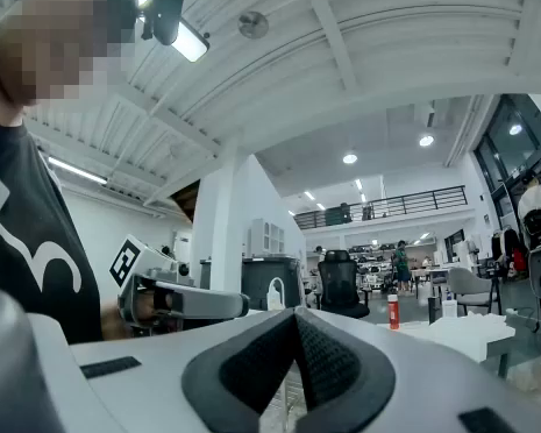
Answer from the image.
Relative to the camera, pixel (220, 296) sits at a depth of 0.17 metres.
Pixel (241, 203) sits 2.05 metres from the camera.
Between pixel (204, 221) and pixel (445, 235), the one closer to the camera is pixel (204, 221).
By my estimate, pixel (363, 333) is 0.06 metres from the camera.
Taking depth into account, pixel (445, 235) and pixel (220, 296) are 8.31 metres apart.
